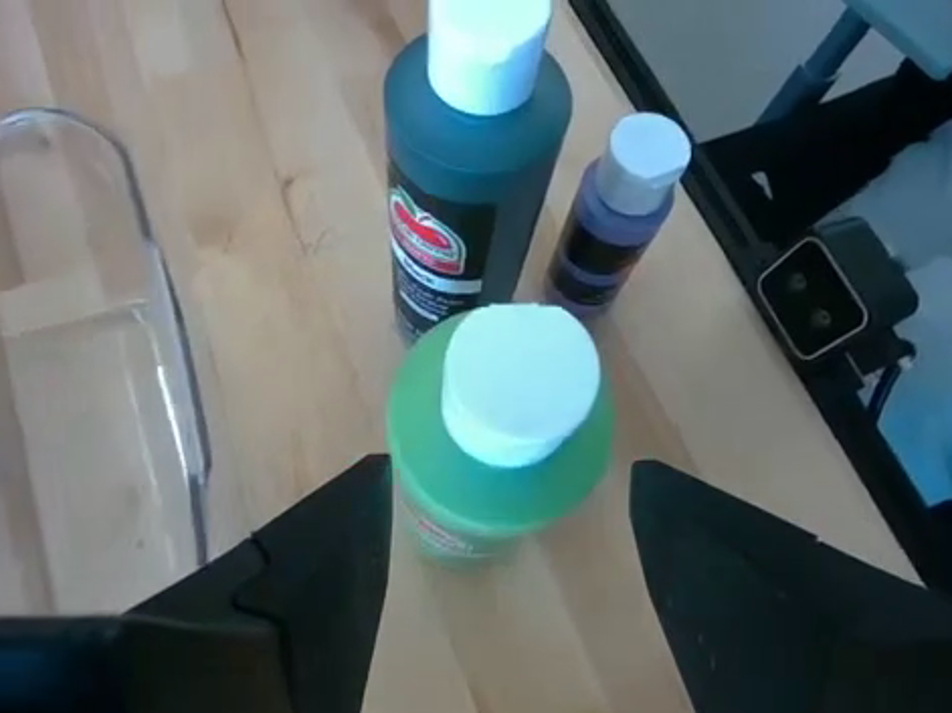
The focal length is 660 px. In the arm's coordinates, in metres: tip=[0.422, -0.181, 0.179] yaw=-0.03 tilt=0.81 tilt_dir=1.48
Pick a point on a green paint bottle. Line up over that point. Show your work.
Green paint bottle: at (500, 475)
Going straight down, the gripper lands at: (497, 517)
Error right in the image ≈ 0.000 m
Error up in the image ≈ 0.007 m
Image right, in the arm's axes = (cos(yaw), sin(yaw)) = (cos(-0.03), sin(-0.03)) = (1.000, -0.030)
Image up, in the arm's axes = (-sin(yaw), cos(yaw)) = (0.030, 1.000)
Move = error right × image right + error up × image up = 0.000 × (1.000, -0.030) + 0.007 × (0.030, 1.000) = (0.000, 0.007) m
New position = tip + move = (0.422, -0.181) + (0.000, 0.007) = (0.422, -0.174) m
Distance to move = √(0.000² + 0.007²) = 0.007 m
Lined up before the move (within 0.02 m)? 0.007 < 0.02, so yes
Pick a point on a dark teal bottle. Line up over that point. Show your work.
Dark teal bottle: at (469, 184)
Going straight down, the gripper lands at: (497, 517)
Error right in the image ≈ -0.005 m
Error up in the image ≈ 0.085 m
Image right, in the arm's axes = (cos(yaw), sin(yaw)) = (cos(-0.03), sin(-0.03)) = (1.000, -0.030)
Image up, in the arm's axes = (-sin(yaw), cos(yaw)) = (0.030, 1.000)
Move = error right × image right + error up × image up = -0.005 × (1.000, -0.030) + 0.085 × (0.030, 1.000) = (-0.002, 0.085) m
New position = tip + move = (0.422, -0.181) + (-0.002, 0.085) = (0.420, -0.096) m
Distance to move = √((-0.002)² + 0.085²) = 0.085 m
Lined up before the move (within 0.02 m)? 0.085 ≥ 0.02, so no
